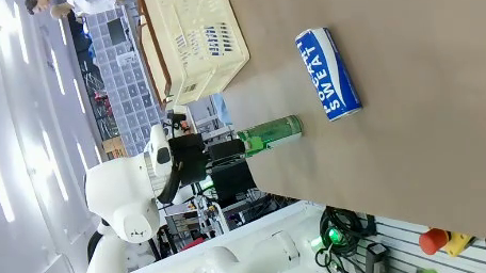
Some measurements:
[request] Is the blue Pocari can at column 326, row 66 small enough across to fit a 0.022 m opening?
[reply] no
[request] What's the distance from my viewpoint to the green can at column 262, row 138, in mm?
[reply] It's 721 mm away.
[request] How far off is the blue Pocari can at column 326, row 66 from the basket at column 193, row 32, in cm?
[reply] That's roughly 41.3 cm.
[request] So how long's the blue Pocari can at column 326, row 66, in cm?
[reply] It measures roughly 12.9 cm.
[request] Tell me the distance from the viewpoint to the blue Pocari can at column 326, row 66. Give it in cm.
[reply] Looks like 50.9 cm.
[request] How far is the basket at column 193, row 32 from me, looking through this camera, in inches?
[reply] About 31.2 in.
